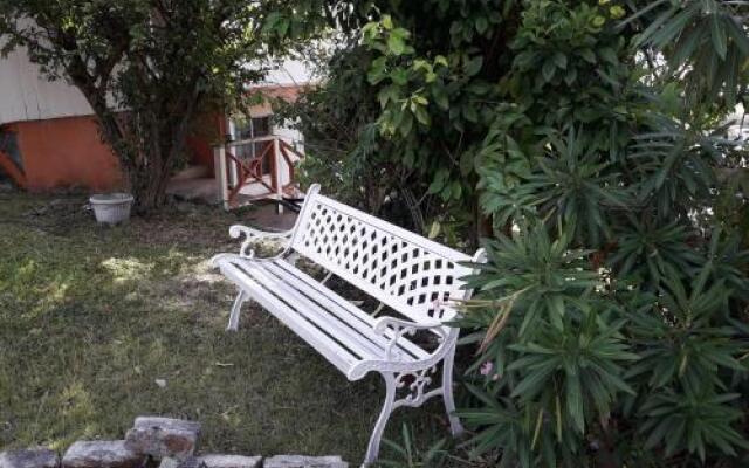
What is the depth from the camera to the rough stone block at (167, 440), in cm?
297.5
